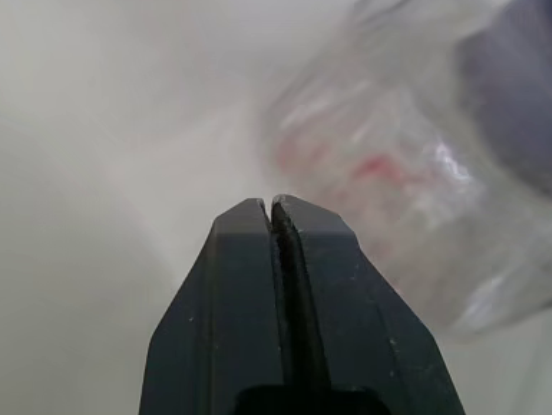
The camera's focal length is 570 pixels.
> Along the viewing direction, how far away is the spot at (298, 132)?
About 27.9 centimetres.
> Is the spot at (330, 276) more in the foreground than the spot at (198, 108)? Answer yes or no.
Yes.
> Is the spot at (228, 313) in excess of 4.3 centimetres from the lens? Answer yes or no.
Yes.
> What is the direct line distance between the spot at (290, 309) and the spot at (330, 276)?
About 0.6 centimetres.
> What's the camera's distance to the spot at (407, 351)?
About 6.6 centimetres.
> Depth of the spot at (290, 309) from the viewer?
About 7.0 centimetres.
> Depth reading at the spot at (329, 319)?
About 6.5 centimetres.
